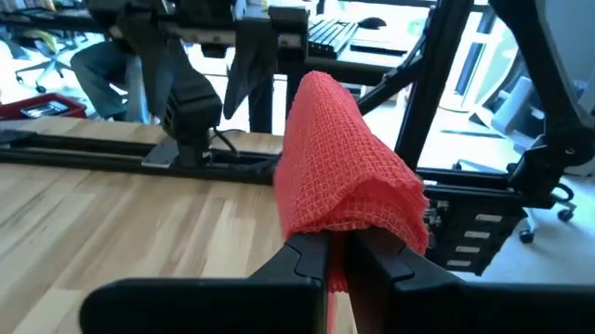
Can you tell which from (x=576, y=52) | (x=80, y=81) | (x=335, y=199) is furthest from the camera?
(x=80, y=81)

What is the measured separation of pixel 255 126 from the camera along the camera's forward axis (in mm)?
918

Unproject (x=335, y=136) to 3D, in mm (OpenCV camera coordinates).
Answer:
(13, -12, 113)

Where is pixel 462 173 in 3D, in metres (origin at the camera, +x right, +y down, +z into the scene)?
(0.307, 0.008, 0.565)

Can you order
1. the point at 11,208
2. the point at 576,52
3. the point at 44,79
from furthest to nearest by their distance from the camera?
the point at 44,79, the point at 576,52, the point at 11,208

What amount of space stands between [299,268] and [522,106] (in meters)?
1.689

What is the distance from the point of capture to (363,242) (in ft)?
0.249

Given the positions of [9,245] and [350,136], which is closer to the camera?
[350,136]

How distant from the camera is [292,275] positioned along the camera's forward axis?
0.198ft

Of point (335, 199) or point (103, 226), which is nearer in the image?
point (335, 199)

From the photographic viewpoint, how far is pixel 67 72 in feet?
9.072

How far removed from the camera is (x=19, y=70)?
273.2 cm

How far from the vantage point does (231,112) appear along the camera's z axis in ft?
0.821

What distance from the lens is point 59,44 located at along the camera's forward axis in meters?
2.541

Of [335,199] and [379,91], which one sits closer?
[335,199]

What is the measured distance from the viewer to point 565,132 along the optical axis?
454 millimetres

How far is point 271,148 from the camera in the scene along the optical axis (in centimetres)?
61.2

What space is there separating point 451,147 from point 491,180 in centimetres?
194.9

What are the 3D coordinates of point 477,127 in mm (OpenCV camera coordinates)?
(1544, -371, 2601)

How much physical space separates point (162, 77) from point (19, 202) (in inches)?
15.05

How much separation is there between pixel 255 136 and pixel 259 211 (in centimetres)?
22.4

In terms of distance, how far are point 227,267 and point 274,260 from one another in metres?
0.351

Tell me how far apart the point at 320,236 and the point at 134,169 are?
0.537 meters
